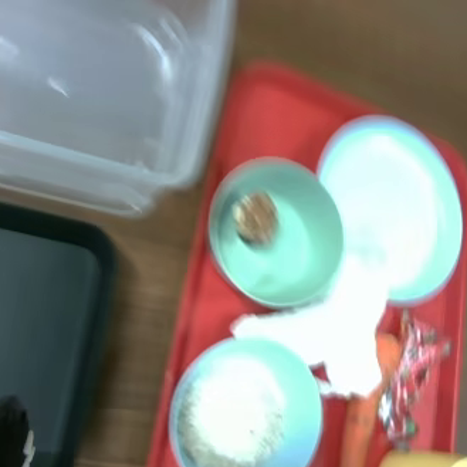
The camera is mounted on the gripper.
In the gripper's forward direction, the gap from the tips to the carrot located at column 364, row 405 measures 8.9in.
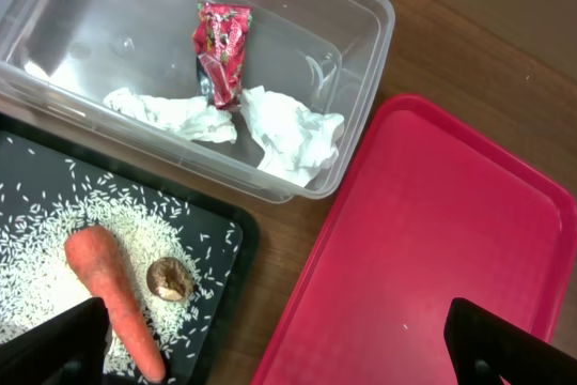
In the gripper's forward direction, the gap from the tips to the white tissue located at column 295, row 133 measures 9.2in.
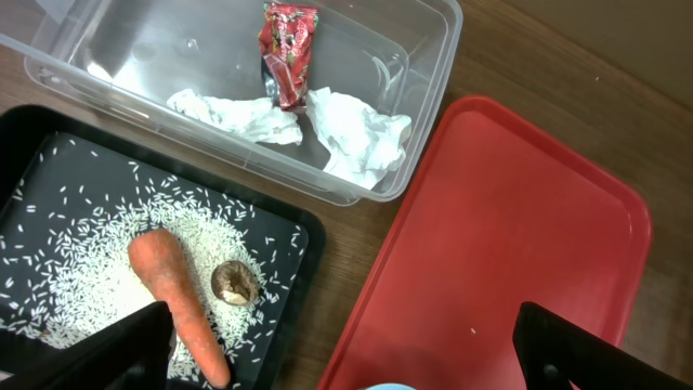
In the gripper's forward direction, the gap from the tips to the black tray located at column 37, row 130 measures 8.5in.
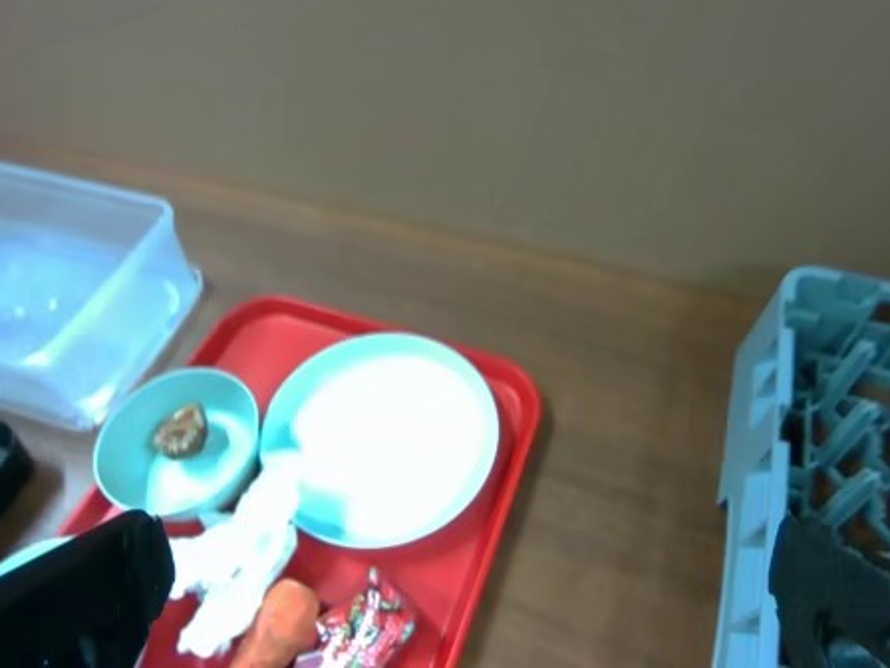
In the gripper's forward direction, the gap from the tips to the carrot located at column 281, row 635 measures 8.1in.
